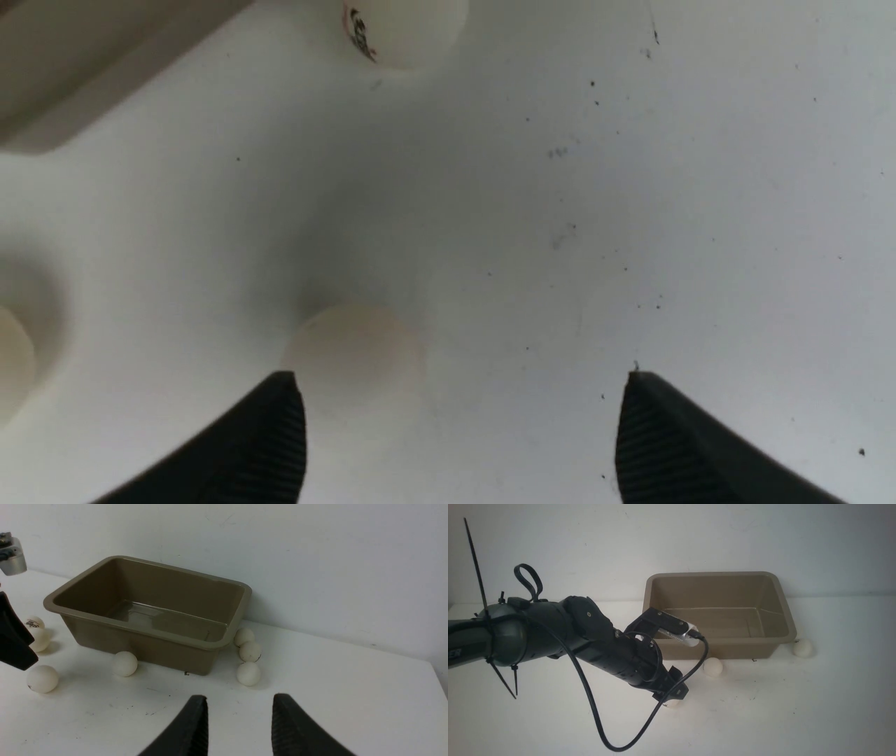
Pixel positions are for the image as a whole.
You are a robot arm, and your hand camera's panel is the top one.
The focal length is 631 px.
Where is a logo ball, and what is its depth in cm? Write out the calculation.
Position in the image: (402, 27)
Edge pixels: (345, 37), (458, 37)
Span in pixels = 458 - 345 = 113 px
Actual span ≈ 3.4 cm
Depth = focal length × actual span / span in pixels = 631 × 3.4 / 113 = 19.0 cm
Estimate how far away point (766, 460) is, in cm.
8.6
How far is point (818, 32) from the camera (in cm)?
26.1
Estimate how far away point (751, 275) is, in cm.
23.4
